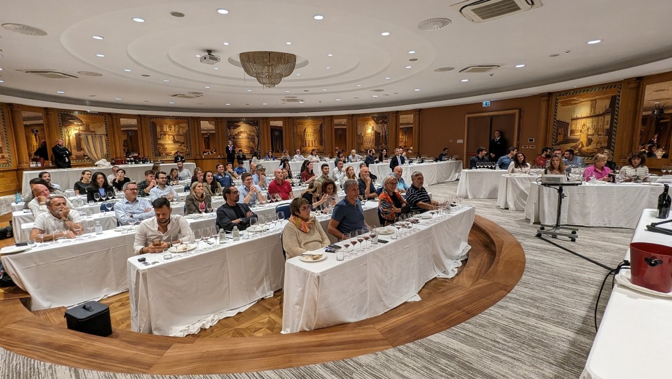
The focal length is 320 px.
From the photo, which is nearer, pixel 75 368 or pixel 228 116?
pixel 75 368

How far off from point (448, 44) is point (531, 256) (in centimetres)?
434

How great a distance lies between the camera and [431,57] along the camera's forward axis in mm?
7375

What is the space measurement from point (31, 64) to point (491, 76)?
39.7 feet

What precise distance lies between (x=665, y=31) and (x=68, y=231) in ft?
33.6

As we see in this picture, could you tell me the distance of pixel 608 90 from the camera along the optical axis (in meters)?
10.1

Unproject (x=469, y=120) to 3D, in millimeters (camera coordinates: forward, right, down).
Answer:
(14633, 6125, -3162)

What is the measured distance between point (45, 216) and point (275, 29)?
4418 mm

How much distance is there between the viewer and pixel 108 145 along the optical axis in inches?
606

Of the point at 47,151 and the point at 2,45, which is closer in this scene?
the point at 2,45

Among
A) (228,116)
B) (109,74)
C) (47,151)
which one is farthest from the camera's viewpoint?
(228,116)

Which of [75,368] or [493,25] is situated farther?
[493,25]

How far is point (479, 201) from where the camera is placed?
9.21m

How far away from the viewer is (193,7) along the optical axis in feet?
15.1

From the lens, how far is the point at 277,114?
18.2 m

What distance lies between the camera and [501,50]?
6.90 metres

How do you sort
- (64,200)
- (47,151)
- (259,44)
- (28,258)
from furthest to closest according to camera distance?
(47,151)
(259,44)
(64,200)
(28,258)

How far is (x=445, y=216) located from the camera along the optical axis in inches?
188

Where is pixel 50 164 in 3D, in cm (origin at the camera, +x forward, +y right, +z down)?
(1333, -1192, -104)

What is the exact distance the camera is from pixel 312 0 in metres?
4.37

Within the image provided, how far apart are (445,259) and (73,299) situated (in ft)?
16.2

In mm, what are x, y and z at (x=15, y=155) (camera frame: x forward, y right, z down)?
(11938, -11977, -1257)

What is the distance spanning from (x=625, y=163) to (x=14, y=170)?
68.7 feet
